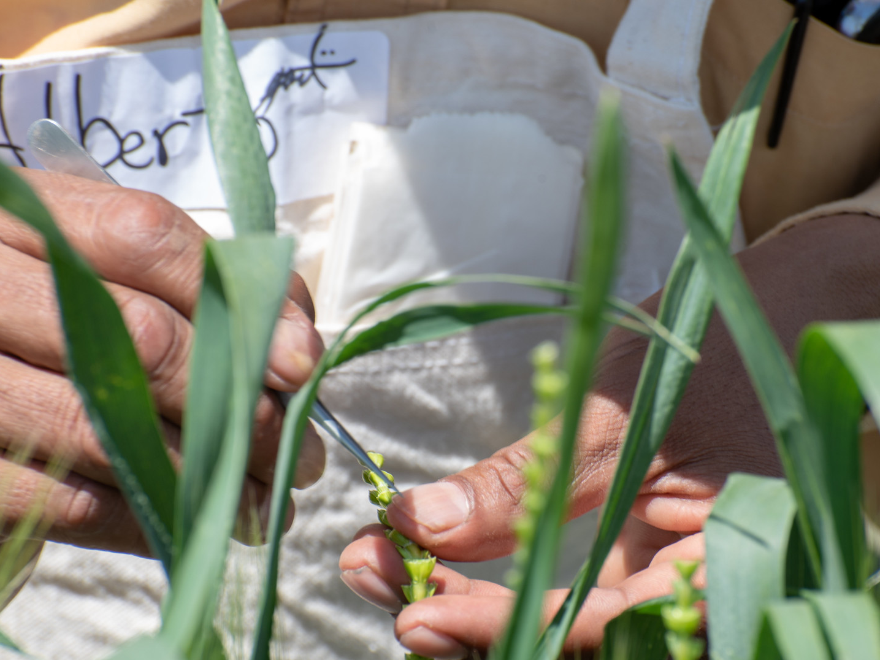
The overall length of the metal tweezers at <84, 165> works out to 99 millimetres.
